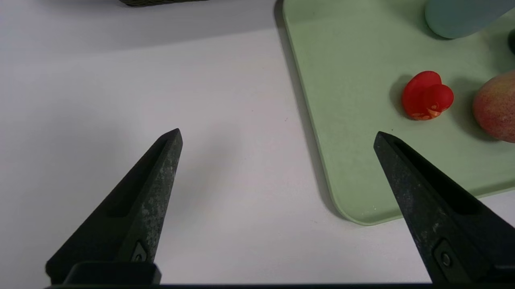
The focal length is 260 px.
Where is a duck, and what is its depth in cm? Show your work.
Pixel: (428, 95)
Edges: (410, 80), (440, 114)
Size in pixels = sqrt((440 - 410)**2 + (114 - 80)**2) = 45 px
True size ~ 4.6 cm
Depth = focal length * true size / size in pixels = 260 * 4.6 / 45 = 26.6 cm
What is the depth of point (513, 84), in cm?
23.9
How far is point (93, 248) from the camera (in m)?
0.07
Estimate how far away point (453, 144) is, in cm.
27.6
